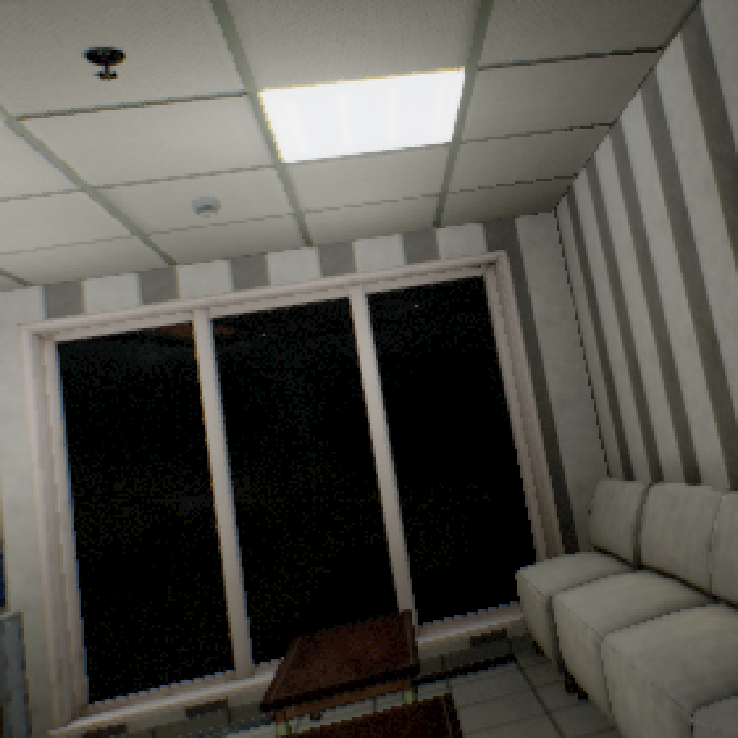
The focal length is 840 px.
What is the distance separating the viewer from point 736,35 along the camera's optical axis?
3105 millimetres

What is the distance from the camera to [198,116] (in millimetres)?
4021

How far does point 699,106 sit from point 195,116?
2349 millimetres

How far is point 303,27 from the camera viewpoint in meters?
3.27

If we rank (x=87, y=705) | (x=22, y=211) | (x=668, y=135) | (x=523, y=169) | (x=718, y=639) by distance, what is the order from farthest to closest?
(x=87, y=705) → (x=523, y=169) → (x=22, y=211) → (x=668, y=135) → (x=718, y=639)

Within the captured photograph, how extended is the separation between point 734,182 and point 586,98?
48.1 inches

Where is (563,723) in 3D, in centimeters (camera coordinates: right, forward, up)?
(110, 475, -191)

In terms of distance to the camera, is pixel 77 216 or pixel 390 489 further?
pixel 390 489

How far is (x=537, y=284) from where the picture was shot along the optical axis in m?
6.72

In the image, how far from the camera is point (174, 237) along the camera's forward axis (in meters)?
5.99

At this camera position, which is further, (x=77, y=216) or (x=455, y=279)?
(x=455, y=279)

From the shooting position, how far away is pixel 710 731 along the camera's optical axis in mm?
2691

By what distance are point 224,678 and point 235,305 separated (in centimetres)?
272

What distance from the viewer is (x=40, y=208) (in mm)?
5045

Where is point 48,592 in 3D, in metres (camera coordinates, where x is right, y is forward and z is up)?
(-2.11, 6.60, -1.48)

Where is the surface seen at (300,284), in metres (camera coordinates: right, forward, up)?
(-0.48, 6.75, 0.69)

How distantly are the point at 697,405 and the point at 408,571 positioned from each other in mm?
3019

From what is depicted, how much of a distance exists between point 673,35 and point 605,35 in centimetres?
39

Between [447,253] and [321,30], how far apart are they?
358 centimetres

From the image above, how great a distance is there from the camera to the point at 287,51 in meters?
3.45

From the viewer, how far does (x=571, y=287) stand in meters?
6.66

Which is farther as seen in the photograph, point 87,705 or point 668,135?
point 87,705

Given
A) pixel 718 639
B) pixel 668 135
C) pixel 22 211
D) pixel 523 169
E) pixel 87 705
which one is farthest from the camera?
pixel 87 705
